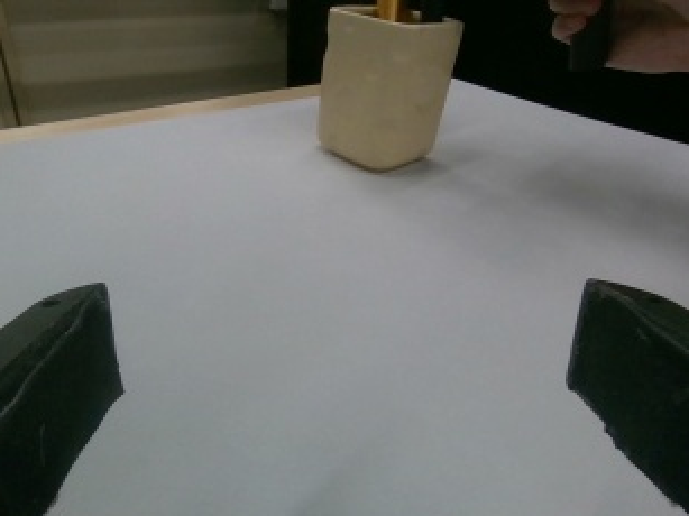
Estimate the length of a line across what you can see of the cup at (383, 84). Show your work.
True size ~ 9.9 cm
Edges: (321, 78), (448, 92)
Size in the image = sqrt((448 - 321)**2 + (92 - 78)**2) = 128 px
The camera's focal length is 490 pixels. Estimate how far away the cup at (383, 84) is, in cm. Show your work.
Depth = focal length * true size / size in the image = 490 * 9.9 / 128 = 37.9 cm
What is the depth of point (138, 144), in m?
0.398
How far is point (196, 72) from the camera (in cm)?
164.3
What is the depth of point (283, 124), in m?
0.467
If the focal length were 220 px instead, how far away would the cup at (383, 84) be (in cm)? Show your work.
Depth = focal length * true size / size in the image = 220 * 9.9 / 128 = 17.0 cm
